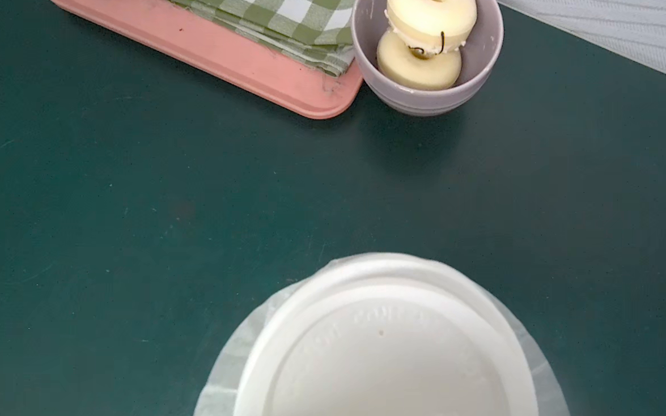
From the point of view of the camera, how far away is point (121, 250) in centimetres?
33.0

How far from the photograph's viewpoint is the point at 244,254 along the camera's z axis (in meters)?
0.323

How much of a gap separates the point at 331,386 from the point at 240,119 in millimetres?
307

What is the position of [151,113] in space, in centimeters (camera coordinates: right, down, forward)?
(-16.1, -7.7, 37.5)

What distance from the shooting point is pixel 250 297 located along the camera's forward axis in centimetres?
31.0

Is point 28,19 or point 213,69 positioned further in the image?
point 28,19

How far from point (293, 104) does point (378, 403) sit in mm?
305

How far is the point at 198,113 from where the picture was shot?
0.373 metres

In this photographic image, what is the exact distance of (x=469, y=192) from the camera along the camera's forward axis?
0.331m

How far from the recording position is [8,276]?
327mm

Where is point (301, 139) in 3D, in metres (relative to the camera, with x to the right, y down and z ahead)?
(-0.026, -0.055, 0.358)

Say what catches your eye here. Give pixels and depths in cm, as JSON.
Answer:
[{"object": "rigid white plastic lid", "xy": [382, 381], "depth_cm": 9.6}]

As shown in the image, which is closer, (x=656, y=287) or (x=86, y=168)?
(x=656, y=287)

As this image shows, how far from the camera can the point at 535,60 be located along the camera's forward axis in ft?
1.235

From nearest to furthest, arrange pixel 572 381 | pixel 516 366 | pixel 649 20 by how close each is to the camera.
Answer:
pixel 516 366 → pixel 572 381 → pixel 649 20

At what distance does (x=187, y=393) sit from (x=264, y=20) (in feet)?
1.043

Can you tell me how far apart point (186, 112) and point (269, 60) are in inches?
3.48

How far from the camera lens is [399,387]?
0.311 feet
